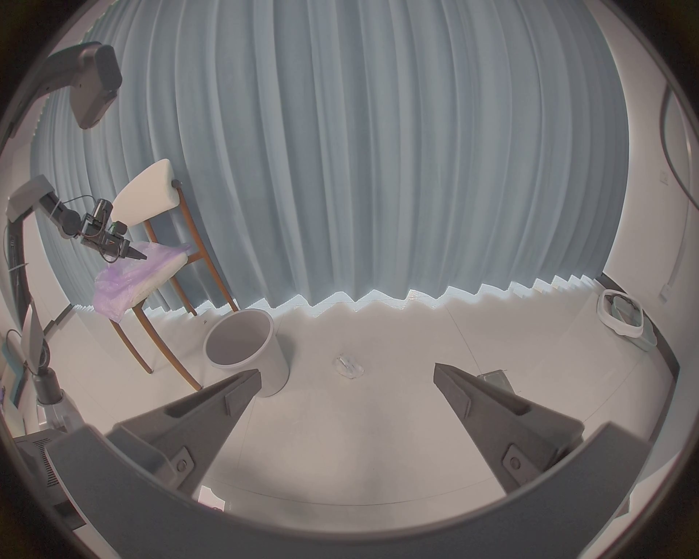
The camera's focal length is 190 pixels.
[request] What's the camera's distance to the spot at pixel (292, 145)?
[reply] 54.7 cm.
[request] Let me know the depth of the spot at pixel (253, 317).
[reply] 59.4 cm.
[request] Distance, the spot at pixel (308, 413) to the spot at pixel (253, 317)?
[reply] 35.8 cm.
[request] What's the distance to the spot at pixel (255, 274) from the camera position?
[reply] 90.1 cm.
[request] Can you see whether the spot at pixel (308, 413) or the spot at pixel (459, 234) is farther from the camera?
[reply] The spot at pixel (459, 234).
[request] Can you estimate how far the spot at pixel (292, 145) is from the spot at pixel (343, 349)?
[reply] 77.0 cm.
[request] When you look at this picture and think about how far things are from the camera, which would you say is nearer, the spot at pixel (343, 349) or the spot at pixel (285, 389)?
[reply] The spot at pixel (285, 389).
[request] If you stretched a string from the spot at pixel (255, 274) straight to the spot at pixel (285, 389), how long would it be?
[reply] 57.6 cm.
